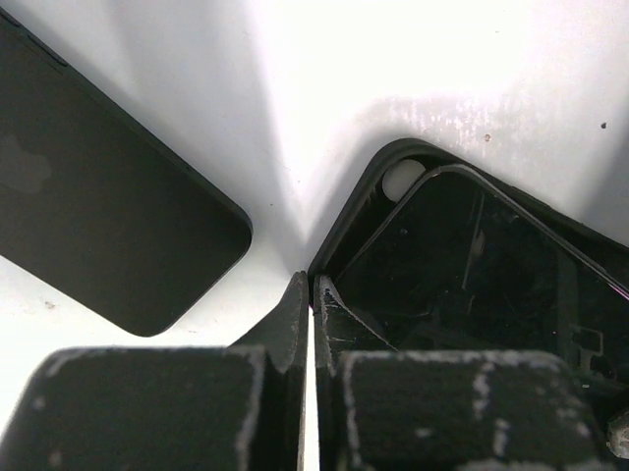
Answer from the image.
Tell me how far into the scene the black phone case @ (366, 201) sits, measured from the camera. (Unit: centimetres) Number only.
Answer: 13.5
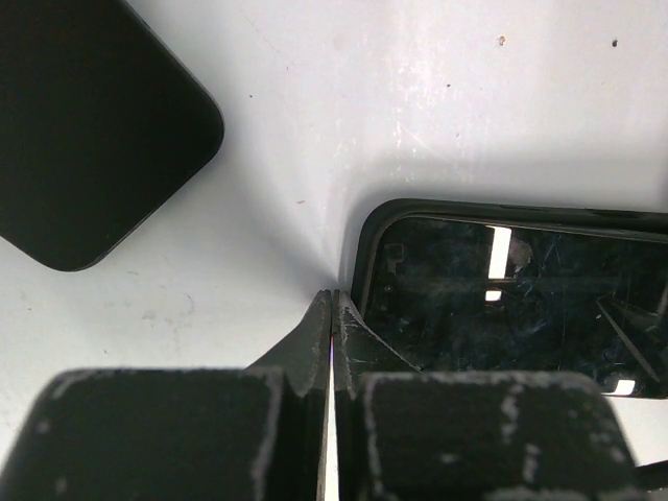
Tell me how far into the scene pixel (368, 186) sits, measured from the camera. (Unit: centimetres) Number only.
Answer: 13.6
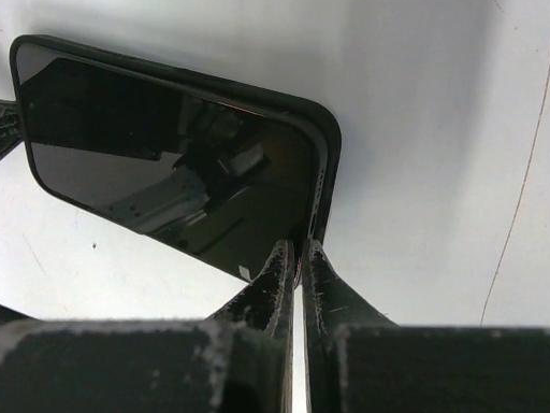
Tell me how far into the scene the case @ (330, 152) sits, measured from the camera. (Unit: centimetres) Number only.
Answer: 15.4
